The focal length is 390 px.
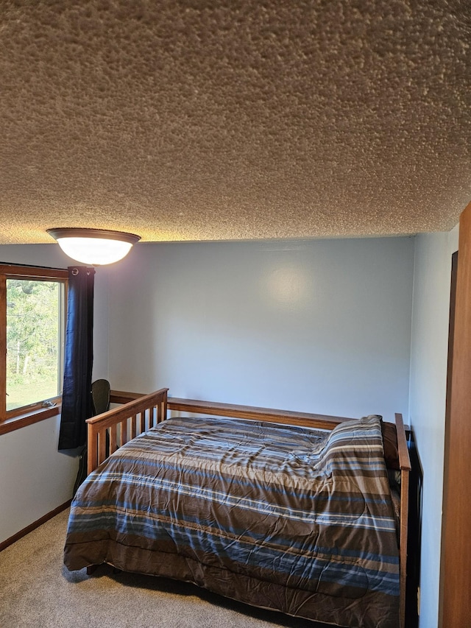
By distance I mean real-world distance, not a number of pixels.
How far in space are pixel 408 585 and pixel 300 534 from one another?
0.76 meters

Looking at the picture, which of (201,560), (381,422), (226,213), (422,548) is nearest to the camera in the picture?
(226,213)

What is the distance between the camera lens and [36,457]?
3.08 m

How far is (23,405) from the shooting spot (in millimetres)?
3078

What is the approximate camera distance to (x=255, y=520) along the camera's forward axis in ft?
7.00

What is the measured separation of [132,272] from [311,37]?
12.5 ft

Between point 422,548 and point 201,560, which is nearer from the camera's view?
point 422,548

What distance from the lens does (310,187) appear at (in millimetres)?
639

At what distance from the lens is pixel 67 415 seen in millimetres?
3279

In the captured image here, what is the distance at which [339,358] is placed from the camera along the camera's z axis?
329cm

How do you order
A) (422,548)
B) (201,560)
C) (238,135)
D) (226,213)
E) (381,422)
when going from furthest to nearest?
(381,422)
(201,560)
(422,548)
(226,213)
(238,135)

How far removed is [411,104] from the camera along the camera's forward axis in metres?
0.36

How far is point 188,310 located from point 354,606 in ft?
8.44

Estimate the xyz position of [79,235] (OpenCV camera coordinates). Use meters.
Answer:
(-0.47, -0.24, 1.17)

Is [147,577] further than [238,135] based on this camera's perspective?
Yes

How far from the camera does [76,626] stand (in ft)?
6.89

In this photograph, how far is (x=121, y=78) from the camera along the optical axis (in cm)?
32

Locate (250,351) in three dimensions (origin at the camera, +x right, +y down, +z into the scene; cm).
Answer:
(14, 34, 355)

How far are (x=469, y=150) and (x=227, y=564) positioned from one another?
2.33 meters

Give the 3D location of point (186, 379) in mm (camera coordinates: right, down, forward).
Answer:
(-475, 636, 3785)

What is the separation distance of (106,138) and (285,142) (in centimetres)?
20

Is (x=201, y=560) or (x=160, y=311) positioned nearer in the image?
(x=201, y=560)

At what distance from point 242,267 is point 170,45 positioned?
328 cm
